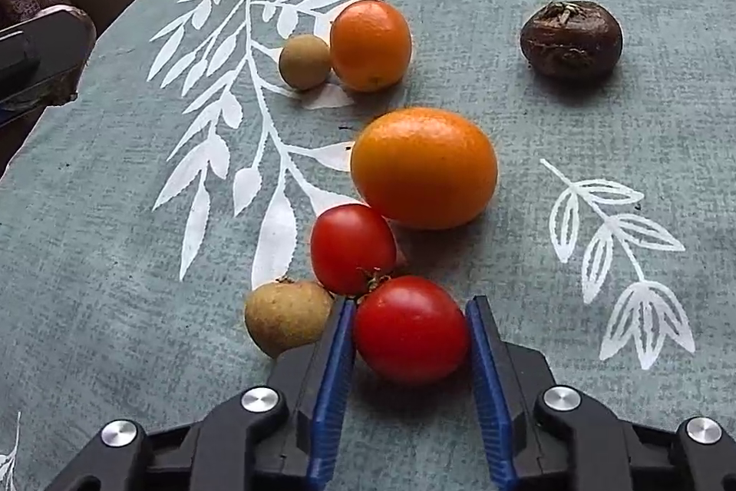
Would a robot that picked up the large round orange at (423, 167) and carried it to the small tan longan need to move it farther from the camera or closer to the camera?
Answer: Farther
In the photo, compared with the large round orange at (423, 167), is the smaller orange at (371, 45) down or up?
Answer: Up
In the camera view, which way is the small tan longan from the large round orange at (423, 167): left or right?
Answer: Left
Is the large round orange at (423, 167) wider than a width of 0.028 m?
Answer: Yes
